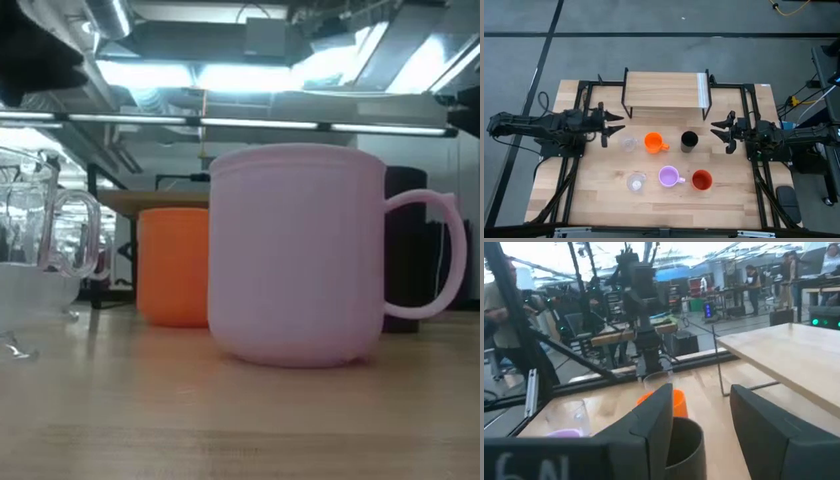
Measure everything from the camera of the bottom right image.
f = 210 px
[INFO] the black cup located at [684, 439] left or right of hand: left
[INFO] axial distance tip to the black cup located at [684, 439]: 92 mm
